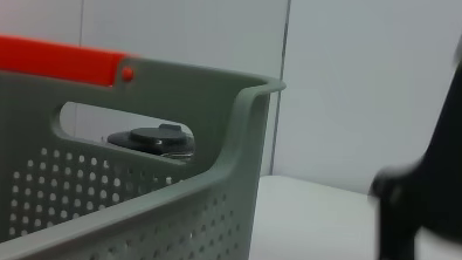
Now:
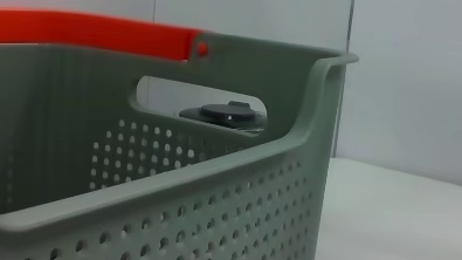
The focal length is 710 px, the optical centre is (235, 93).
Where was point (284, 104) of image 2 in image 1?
[210, 134]
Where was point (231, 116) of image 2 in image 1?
[161, 140]
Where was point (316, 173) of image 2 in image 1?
[243, 205]
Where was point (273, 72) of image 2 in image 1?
[200, 98]
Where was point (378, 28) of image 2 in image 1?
[312, 46]
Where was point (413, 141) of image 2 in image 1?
[348, 157]
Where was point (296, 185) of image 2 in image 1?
[222, 219]
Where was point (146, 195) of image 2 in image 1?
[52, 246]
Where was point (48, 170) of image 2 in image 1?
out of view
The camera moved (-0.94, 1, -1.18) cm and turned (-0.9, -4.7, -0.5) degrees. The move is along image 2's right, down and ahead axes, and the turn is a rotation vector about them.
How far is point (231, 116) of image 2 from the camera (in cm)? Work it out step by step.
Same point in image 1: (161, 140)
Lens distortion: small
Without the rotation = (161, 140) rotated by (0.9, 4.7, 0.5) degrees = (219, 128)
Parallax in x = 219 - 231 = -12 px
Pixels from centre = 219 - 235 = -16 px
Depth = (focal length * move right - pixels from centre * move ahead) / parallax = (710 * (-0.94) - (-16) * (-1.18)) / (-12) = (-667.4 - 18.88) / (-12) = -686.28 / (-12) = 57.2 cm
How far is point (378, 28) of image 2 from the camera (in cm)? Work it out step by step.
Same point in image 1: (312, 46)
Lens distortion: small
Without the rotation = (312, 46) rotated by (0.9, 4.7, 0.5) degrees = (372, 35)
Parallax in y = 35 - 28 = 7 px, too small to triangulate
Depth ~ 91.6 cm
